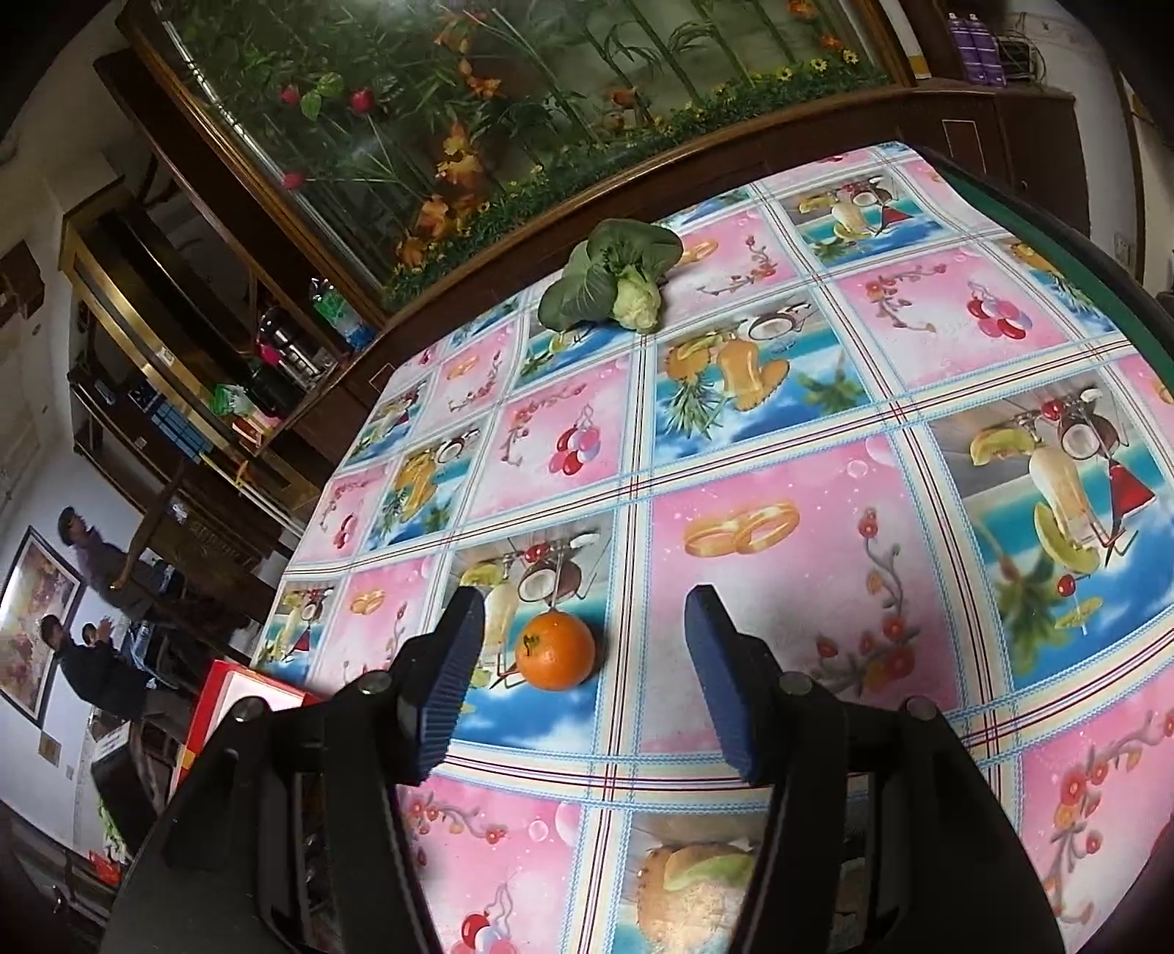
Q1. Say which is more distant from the camera: the green vegetable at (613, 273) or the orange at (556, 643).
A1. The green vegetable.

Q2. Could you tell me the width of the orange at (556, 643) (meters)? A rough figure will do.
A2. ~0.03 m.

